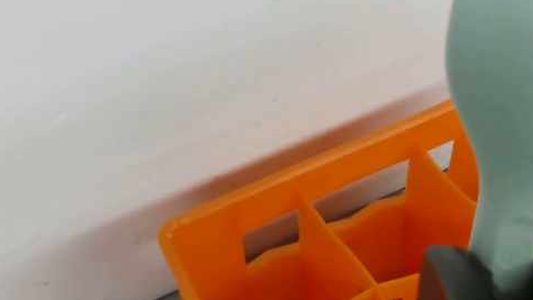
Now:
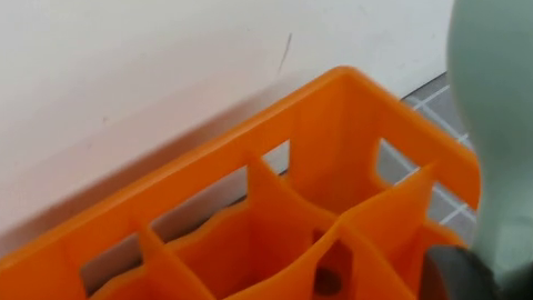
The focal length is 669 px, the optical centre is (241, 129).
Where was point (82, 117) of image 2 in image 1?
[256, 95]
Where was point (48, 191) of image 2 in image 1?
[216, 161]
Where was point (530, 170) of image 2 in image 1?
moved
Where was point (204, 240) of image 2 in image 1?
[360, 227]
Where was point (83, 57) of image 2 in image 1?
[266, 38]
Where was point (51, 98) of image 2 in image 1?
[232, 74]
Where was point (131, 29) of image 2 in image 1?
[313, 15]
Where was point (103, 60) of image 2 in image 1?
[283, 43]
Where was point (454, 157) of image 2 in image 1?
out of view
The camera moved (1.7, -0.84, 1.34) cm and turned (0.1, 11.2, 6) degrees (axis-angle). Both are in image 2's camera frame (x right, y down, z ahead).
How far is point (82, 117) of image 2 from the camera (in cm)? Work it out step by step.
Match in image 1: (256, 95)
Lens distortion: small
With the camera's turn undone = (256, 95) rotated by (-0.1, -11.2, -6) degrees = (121, 101)
Parallax in x = 121 − 82 = 39 px
Pixels from centre = 121 − 241 = -120 px
Depth = (focal length × move right − pixels from centre × move ahead) ÷ parallax = (669 × 1.7 − (-120) × 1.34) ÷ 39 = (1137.3 − (-160.8)) ÷ 39 = 1298.1 ÷ 39 = 33.3 cm
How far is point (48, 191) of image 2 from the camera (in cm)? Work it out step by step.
Match in image 1: (216, 161)
Lens distortion: small
With the camera's turn undone = (216, 161) rotated by (-0.1, -11.2, -6) degrees = (86, 173)
Parallax in x = 86 − 48 = 38 px
Pixels from centre = 86 − 241 = -155 px
Depth = (focal length × move right − pixels from centre × move ahead) ÷ parallax = (669 × 1.7 − (-155) × 1.34) ÷ 38 = (1137.3 − (-207.7)) ÷ 38 = 1345 ÷ 38 = 35.4 cm
